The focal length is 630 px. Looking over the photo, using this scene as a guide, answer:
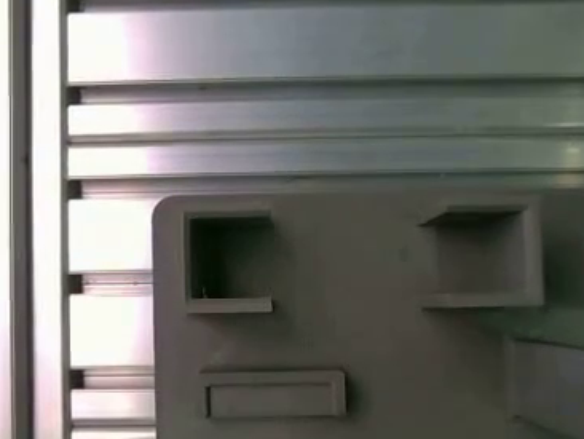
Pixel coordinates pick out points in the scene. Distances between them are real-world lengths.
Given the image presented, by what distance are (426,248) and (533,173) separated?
58mm

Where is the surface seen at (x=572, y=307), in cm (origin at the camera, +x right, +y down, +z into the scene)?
(11.3, 3.6, 26.1)

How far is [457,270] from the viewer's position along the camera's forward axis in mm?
259

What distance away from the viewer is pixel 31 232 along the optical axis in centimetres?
26.2

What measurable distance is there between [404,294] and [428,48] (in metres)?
0.105

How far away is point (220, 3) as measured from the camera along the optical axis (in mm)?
277

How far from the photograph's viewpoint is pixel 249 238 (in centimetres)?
25.8

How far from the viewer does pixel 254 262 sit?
0.841ft

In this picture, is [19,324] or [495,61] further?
[495,61]

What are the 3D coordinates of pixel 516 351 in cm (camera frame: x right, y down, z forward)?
(8.8, 5.2, 25.0)

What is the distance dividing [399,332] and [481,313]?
3.4 cm

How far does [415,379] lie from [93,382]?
13.3 cm

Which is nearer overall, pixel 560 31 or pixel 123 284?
pixel 123 284

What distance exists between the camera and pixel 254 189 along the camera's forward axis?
267mm

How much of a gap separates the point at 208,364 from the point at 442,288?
100mm

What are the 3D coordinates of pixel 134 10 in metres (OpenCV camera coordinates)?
(-0.068, -0.089, 0.276)

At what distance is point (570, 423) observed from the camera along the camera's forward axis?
0.207 m

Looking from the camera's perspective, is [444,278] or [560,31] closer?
[444,278]

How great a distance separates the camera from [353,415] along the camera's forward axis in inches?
9.83

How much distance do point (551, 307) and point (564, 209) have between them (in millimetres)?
40

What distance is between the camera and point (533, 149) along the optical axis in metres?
0.275
